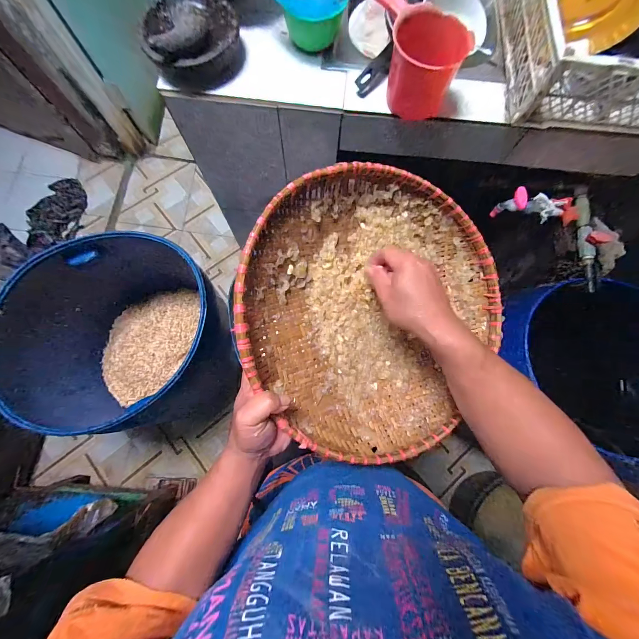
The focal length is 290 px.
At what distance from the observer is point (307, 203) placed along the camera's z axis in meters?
0.365

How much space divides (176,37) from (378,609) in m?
0.865

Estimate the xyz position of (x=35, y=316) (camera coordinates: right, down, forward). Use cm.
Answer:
(-85.1, -0.9, 87.6)

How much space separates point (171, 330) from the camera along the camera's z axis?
3.908 ft

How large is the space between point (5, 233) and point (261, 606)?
1965 millimetres

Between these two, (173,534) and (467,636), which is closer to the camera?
(467,636)

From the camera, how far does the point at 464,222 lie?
1.353 ft

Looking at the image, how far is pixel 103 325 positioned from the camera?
44.75 inches

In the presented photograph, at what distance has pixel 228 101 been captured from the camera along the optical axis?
655 millimetres

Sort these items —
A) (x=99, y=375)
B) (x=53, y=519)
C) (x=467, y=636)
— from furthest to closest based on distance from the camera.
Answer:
(x=99, y=375), (x=53, y=519), (x=467, y=636)

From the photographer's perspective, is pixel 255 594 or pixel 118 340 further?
pixel 118 340

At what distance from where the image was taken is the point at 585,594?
20.3 cm

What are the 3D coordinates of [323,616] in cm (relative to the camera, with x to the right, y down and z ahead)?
(0.3, 20.0, 19.7)

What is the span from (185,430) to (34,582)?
0.827 m

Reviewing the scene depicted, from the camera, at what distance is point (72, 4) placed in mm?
1057

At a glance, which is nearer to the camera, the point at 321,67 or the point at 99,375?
the point at 321,67

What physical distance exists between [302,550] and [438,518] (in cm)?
17.4

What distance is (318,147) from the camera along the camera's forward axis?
72.0 cm

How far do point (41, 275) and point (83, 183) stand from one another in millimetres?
898

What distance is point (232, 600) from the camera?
8.50 inches

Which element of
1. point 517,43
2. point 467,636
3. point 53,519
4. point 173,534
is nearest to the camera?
point 467,636

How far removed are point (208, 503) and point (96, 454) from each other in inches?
48.34

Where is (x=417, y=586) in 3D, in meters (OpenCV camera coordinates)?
(0.070, 0.192, 0.210)
